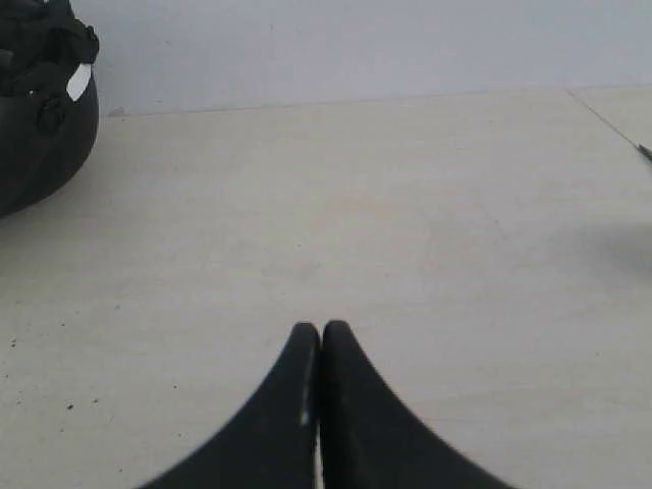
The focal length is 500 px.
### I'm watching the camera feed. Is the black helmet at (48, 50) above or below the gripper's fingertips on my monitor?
Above.

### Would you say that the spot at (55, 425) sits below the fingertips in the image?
Yes.

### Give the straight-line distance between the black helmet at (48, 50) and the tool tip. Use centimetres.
40.7 cm.

